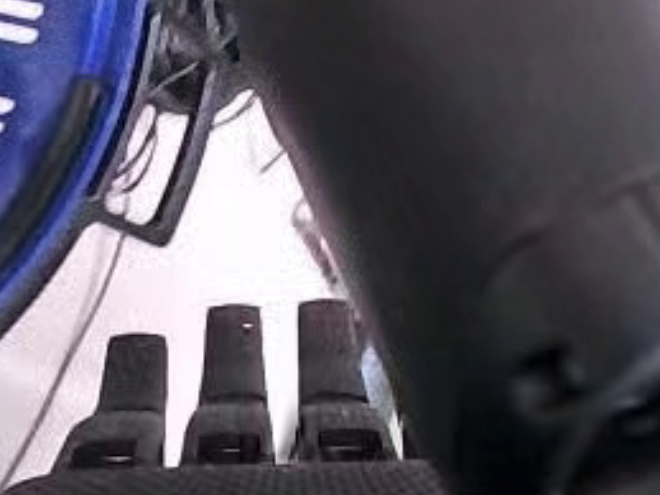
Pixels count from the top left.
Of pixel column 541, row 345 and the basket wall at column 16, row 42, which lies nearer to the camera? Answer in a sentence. Depth-wise, of pixel column 541, row 345 and the basket wall at column 16, row 42, the nearer is pixel column 541, row 345.
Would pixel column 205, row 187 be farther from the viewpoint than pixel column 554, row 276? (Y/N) Y
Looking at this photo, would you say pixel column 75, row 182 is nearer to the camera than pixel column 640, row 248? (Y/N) N
